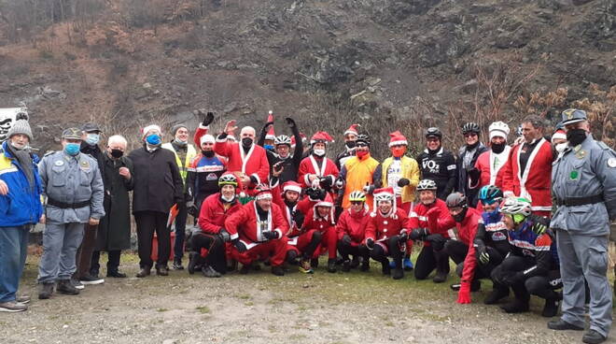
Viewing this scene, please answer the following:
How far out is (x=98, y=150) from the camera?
7.97m

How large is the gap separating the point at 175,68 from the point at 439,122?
66.4 ft

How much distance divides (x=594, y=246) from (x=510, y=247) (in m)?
1.28

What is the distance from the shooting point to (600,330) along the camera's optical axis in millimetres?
5465

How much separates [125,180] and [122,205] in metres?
0.38

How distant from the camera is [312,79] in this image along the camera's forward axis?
38.2 meters

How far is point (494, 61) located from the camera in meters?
32.5

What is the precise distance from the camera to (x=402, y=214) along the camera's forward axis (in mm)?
8789

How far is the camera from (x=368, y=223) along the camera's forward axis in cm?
877

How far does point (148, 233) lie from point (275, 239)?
1.85 metres

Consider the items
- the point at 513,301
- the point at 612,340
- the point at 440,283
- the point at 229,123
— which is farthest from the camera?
the point at 229,123

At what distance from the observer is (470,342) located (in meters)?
5.45

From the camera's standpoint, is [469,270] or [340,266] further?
[340,266]

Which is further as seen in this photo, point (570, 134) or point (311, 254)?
point (311, 254)

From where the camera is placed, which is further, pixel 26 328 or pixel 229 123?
pixel 229 123

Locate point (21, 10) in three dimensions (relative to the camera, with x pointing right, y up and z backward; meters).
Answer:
(-22.20, 12.45, -43.91)

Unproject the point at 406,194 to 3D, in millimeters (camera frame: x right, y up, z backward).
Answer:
(1629, -378, -9391)

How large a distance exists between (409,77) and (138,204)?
3092cm

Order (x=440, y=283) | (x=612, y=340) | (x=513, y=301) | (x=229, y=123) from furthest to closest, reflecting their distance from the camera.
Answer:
(x=229, y=123) > (x=440, y=283) > (x=513, y=301) > (x=612, y=340)

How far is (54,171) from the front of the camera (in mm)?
7016

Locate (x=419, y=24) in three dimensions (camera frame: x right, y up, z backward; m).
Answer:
(7.99, 10.53, -40.66)

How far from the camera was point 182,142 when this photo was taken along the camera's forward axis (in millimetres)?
9312

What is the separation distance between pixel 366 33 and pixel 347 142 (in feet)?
104
